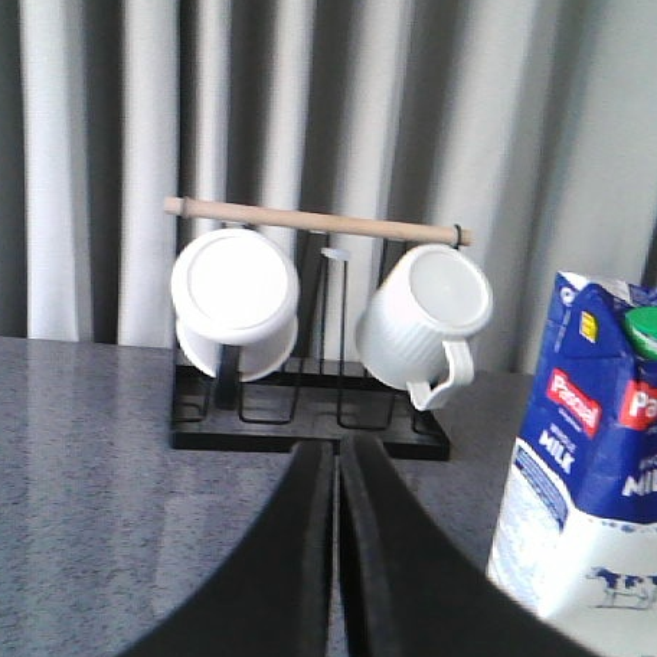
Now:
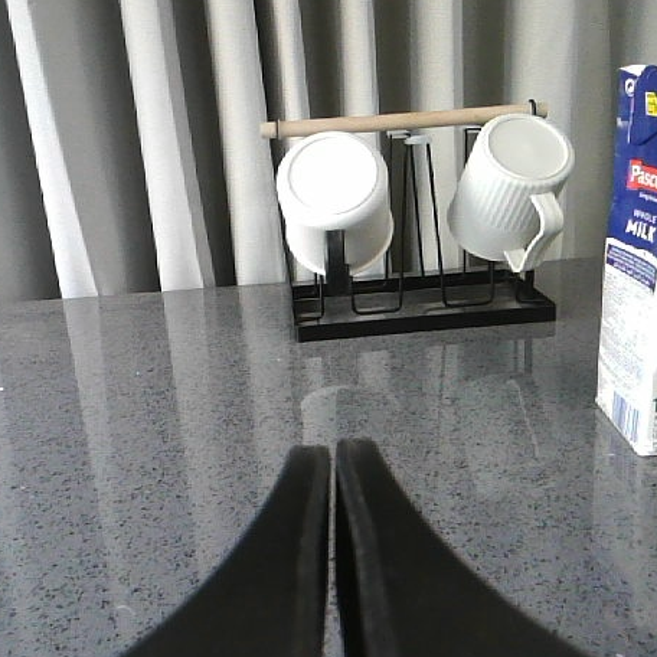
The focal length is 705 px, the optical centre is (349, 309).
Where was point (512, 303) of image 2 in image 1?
[407, 434]
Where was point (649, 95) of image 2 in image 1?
[586, 316]
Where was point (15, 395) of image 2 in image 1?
out of view
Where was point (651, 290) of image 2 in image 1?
[559, 527]
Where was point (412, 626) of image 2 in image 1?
on the gripper
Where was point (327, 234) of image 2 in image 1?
[222, 347]
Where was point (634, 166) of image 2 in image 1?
[558, 377]
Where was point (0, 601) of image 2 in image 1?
out of view
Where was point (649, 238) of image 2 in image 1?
[563, 465]
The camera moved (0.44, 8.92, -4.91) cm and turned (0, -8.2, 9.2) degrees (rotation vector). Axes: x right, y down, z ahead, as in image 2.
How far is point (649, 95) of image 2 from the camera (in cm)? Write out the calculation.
Match in image 1: (586, 316)
Lens distortion: small
With the camera's turn undone = (586, 316) rotated by (0, 8.2, -9.2) degrees = (702, 268)
Shift in y = 268 - 95 = 173 px
Pixels from centre = 268 - 309 = -41 px
Depth = (focal length · move down - pixels from centre · move ahead) / shift = (705 · 8.92 - (-41) · (-4.91)) / 173 = (6288.6 - 201.31) / 173 = 6087.29 / 173 = 35.2 cm
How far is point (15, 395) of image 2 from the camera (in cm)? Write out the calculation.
Match in image 1: out of view, so can't triangulate
Depth ≈ 51.6 cm
